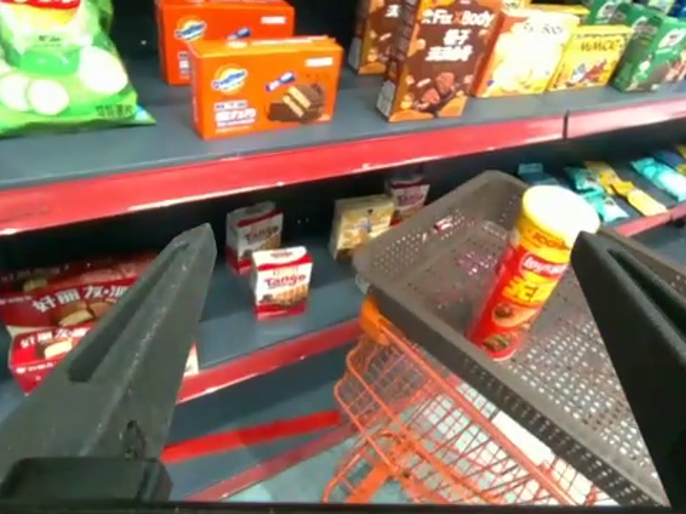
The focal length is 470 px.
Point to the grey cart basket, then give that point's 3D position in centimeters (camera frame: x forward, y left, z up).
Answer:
[595,414], at (51.9, -28.1, -17.7)

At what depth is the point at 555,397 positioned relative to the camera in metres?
0.52

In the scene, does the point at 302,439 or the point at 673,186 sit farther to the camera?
the point at 673,186

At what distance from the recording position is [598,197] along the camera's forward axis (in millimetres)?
1235

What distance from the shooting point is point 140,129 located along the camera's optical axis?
0.54 metres

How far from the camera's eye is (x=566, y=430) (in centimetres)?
42.7

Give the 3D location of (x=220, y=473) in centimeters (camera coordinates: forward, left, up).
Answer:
(104.0, 26.8, -47.1)

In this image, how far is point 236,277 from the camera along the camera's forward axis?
3.061ft

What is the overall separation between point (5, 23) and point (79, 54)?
6.1 cm

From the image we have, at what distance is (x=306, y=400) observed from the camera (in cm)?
118.3

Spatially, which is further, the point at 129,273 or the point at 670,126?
the point at 670,126

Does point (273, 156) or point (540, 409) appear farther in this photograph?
point (273, 156)

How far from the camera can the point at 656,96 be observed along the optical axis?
0.89 meters

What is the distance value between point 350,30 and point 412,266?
1.434 ft

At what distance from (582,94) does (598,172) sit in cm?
55.3

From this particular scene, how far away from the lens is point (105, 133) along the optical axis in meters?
0.53

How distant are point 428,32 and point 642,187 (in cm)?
105.1

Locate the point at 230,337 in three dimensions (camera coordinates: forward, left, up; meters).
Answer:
(0.837, 0.199, -0.141)
